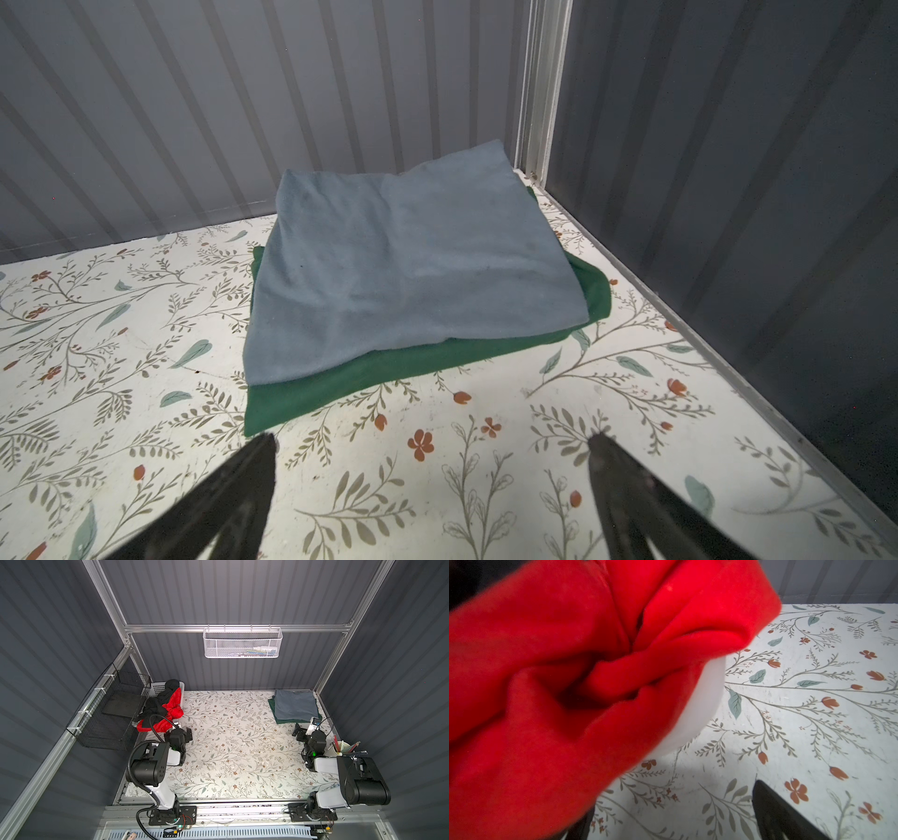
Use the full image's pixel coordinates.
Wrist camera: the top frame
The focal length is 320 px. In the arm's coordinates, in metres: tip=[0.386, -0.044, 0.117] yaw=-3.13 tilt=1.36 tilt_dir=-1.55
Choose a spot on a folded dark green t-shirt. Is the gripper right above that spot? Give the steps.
Folded dark green t-shirt: at (339, 388)
Where the gripper would land: (442, 550)
Error right in the picture ≈ -0.066 m
Error up in the picture ≈ 0.080 m
Picture right, in the arm's axes = (cos(yaw), sin(yaw)) = (cos(-3.13), sin(-3.13)) = (-1.000, -0.012)
Picture up, in the arm's axes = (-sin(yaw), cos(yaw)) = (0.012, -1.000)
Move = error right × picture right + error up × picture up = -0.066 × (-1.000, -0.012) + 0.080 × (0.012, -1.000) = (0.067, -0.079) m
New position = tip + move = (0.386, -0.044) + (0.067, -0.079) = (0.453, -0.123) m
Length of the move = √(0.067² + (-0.079)²) = 0.104 m
Lined up (within 0.02 m)? 0.104 ≥ 0.02, so no
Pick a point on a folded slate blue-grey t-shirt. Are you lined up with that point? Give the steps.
Folded slate blue-grey t-shirt: at (412, 262)
Where the gripper would land: (442, 550)
Error right in the picture ≈ -0.018 m
Error up in the picture ≈ 0.171 m
Picture right, in the arm's axes = (cos(yaw), sin(yaw)) = (cos(-3.13), sin(-3.13)) = (-1.000, -0.012)
Picture up, in the arm's axes = (-sin(yaw), cos(yaw)) = (0.012, -1.000)
Move = error right × picture right + error up × picture up = -0.018 × (-1.000, -0.012) + 0.171 × (0.012, -1.000) = (0.020, -0.171) m
New position = tip + move = (0.386, -0.044) + (0.020, -0.171) = (0.406, -0.215) m
Length of the move = √(0.020² + (-0.171)²) = 0.172 m
Lined up (within 0.02 m)? 0.172 ≥ 0.02, so no
